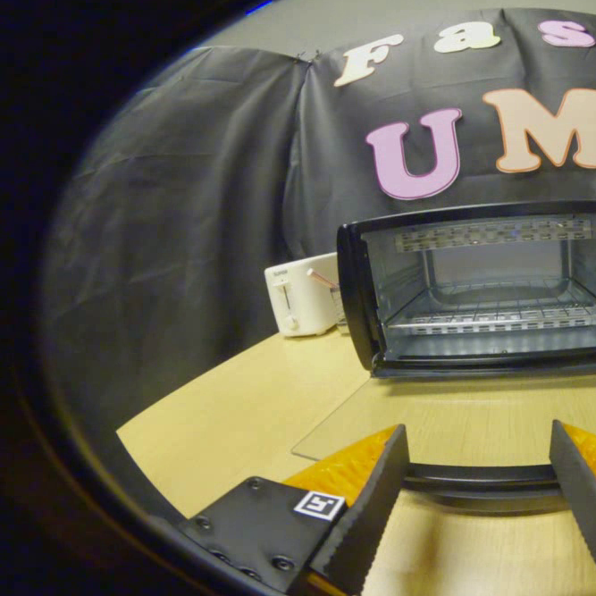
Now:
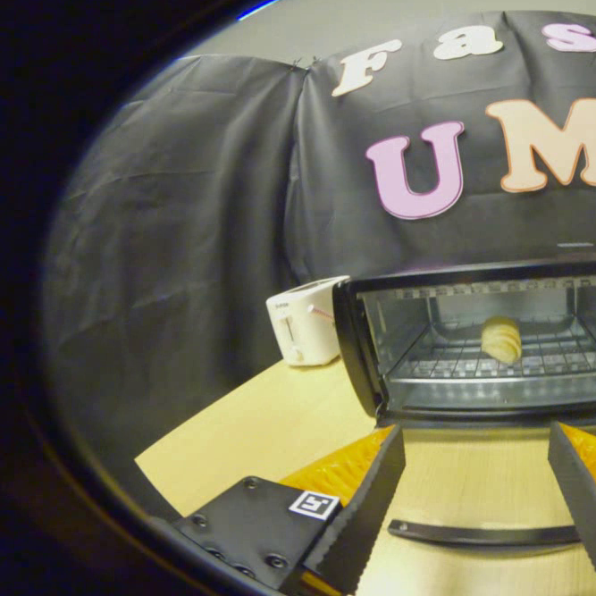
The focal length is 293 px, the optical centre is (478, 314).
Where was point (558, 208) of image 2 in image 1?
[552, 189]
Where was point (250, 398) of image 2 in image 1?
[243, 366]
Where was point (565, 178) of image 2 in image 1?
[558, 160]
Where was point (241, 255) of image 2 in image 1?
[240, 235]
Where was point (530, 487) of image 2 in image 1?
[530, 433]
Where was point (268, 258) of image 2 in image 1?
[266, 239]
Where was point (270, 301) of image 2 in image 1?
[268, 270]
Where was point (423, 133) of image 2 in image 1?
[422, 119]
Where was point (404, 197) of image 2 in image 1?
[402, 179]
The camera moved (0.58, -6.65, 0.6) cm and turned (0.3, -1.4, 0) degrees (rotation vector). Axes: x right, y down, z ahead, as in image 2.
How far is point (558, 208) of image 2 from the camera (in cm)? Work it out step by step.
In image 1: (552, 189)
Lens distortion: too large to triangulate
Depth ~ 67.6 cm
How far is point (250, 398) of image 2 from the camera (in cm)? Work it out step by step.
In image 1: (243, 366)
Lens distortion: too large to triangulate
Depth ~ 39.4 cm
